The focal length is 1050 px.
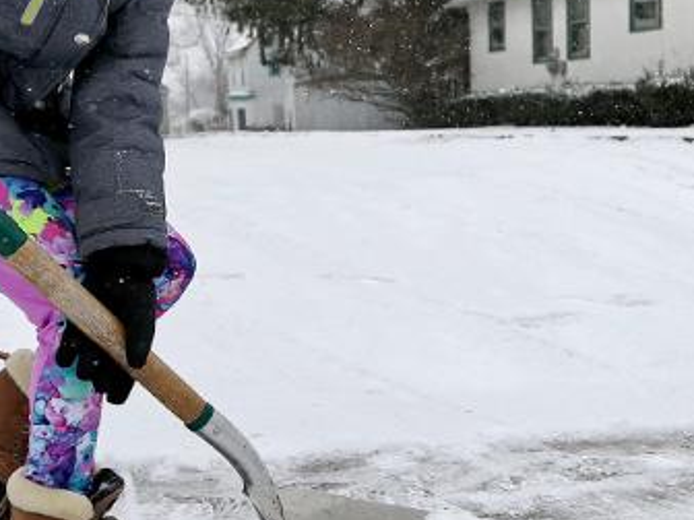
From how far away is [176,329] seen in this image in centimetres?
458

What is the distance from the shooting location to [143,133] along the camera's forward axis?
2073 millimetres

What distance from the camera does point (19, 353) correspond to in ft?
7.48

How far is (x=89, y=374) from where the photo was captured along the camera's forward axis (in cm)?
203

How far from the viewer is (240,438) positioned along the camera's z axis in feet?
7.16

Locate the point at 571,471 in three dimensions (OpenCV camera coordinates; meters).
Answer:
(0.62, 0.59, 2.87)

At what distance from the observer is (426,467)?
293 cm

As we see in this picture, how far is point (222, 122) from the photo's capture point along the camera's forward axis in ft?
166

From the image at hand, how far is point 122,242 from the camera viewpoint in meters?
1.96

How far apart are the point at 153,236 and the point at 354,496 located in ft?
2.95

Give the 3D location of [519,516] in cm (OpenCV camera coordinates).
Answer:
(42, 62, 253)

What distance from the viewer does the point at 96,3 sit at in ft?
6.55

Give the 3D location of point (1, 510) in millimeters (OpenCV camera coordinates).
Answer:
(-688, 507, 2257)

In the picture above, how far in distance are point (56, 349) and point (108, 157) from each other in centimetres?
37
